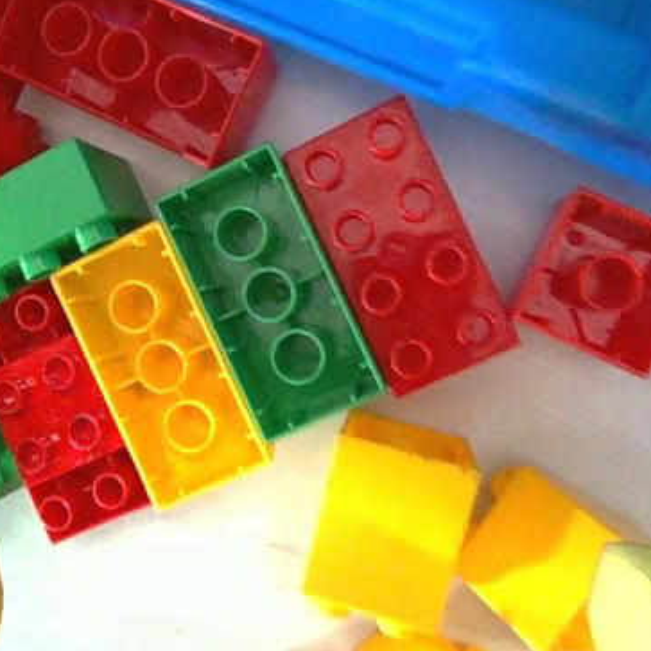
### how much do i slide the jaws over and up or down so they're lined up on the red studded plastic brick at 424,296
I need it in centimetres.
2.9 cm right, 0.5 cm up.

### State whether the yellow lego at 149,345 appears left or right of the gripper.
Left.

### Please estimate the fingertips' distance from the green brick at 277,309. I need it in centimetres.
8.2 cm.

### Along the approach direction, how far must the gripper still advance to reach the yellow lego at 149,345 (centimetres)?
8.1 cm.

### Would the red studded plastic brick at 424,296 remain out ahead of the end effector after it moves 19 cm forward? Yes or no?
No.

